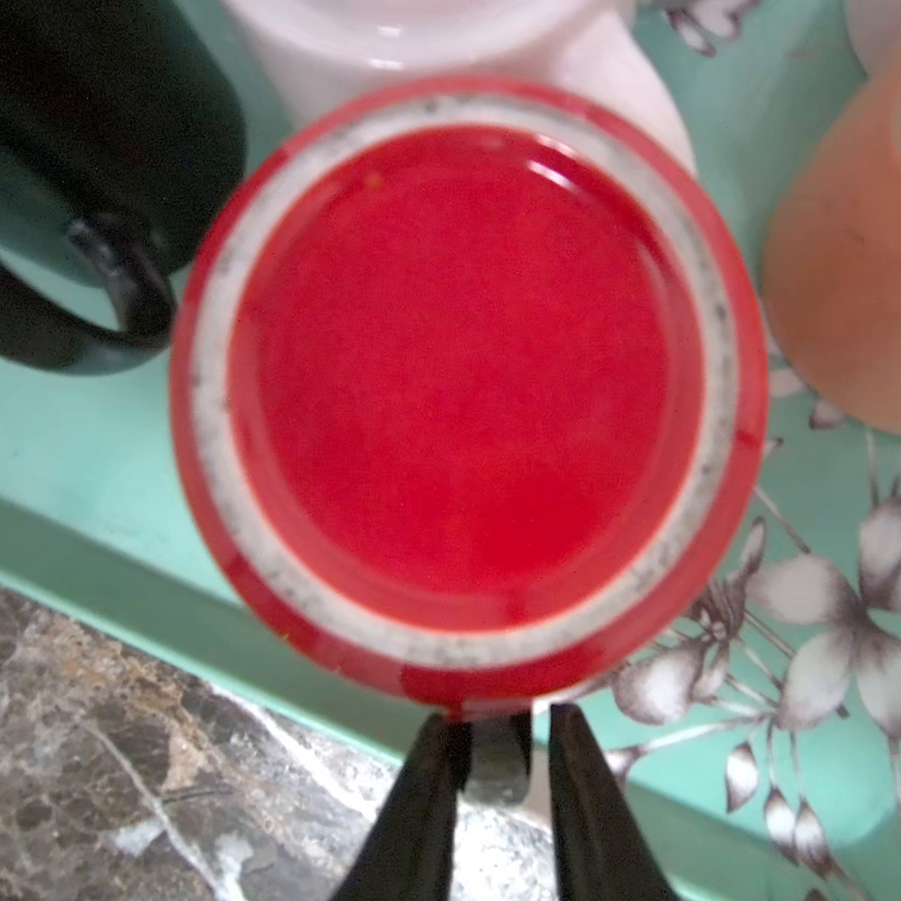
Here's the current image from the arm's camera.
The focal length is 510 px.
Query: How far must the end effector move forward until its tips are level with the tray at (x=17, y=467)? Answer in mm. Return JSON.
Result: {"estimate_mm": 75}
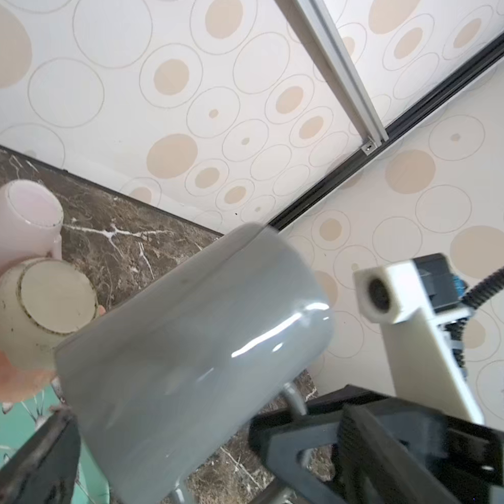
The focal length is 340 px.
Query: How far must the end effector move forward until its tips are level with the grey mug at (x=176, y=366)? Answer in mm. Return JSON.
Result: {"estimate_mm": 25}
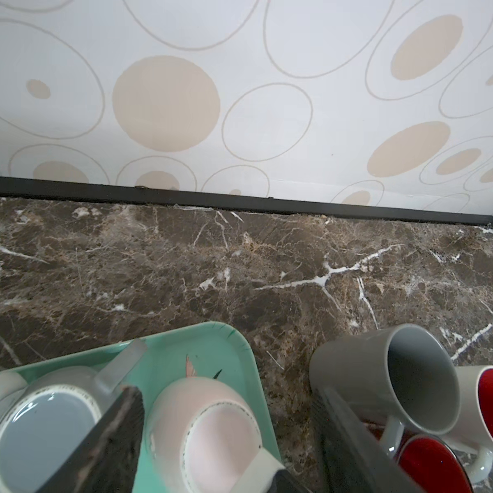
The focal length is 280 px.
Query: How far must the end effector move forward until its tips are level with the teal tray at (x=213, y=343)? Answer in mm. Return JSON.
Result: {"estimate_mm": 159}
